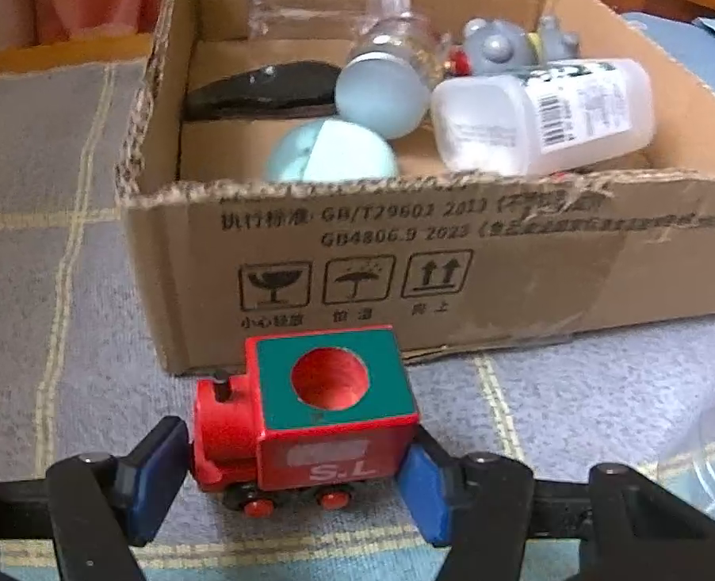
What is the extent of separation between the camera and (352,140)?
0.220 meters

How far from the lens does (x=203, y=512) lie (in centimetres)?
15.9

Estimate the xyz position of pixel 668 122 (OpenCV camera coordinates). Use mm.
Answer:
(160, -84, 262)

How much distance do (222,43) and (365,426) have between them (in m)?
0.285

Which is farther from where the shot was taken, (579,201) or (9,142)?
(9,142)

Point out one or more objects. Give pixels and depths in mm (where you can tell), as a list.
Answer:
- box (456, 265): 169 mm
- glass jar (381, 74)
- white bottle (544, 114): 203 mm

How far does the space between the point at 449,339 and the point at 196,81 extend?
19.7 centimetres

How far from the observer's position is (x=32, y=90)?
0.966 ft

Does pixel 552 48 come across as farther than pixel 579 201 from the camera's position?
Yes

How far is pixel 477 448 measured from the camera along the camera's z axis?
185mm

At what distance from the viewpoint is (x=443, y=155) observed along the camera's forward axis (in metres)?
0.253

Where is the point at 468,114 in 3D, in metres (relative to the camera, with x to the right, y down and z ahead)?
(0.045, -0.070, 0.227)

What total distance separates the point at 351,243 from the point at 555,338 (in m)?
0.100

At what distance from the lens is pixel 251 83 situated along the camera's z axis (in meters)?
0.266

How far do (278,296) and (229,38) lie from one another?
9.23 inches

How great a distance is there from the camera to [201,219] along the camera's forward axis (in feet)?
0.452

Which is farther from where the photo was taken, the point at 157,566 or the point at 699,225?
the point at 699,225

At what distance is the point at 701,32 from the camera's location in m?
0.859
